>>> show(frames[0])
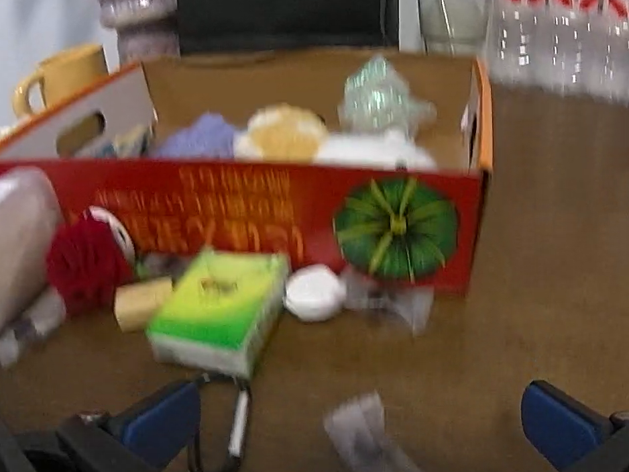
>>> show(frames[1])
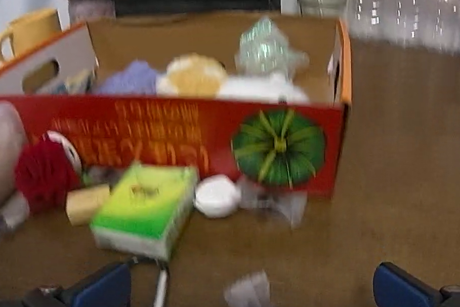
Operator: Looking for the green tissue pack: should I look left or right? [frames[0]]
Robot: Left.
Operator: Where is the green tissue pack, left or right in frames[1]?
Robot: Left.
